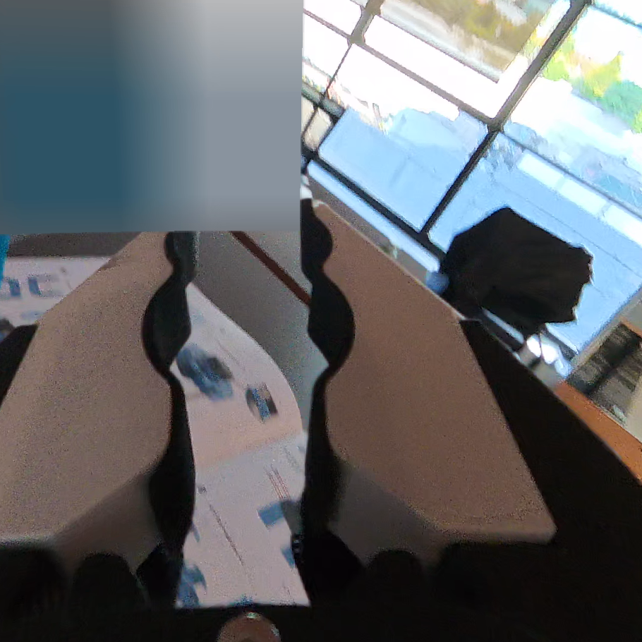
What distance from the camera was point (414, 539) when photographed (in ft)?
0.228

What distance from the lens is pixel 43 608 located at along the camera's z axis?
0.063 meters

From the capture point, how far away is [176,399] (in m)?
0.080

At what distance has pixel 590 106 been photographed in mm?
3231

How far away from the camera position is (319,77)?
407.3 cm

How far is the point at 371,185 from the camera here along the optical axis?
402.9 cm

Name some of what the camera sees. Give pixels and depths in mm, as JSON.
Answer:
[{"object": "black chair", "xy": [520, 271], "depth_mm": 2696}]

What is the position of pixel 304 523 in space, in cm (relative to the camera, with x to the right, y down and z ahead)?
(-1.5, 11.7, 35.5)

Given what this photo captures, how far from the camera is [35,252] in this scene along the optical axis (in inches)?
16.20

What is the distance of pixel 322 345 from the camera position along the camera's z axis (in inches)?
4.37
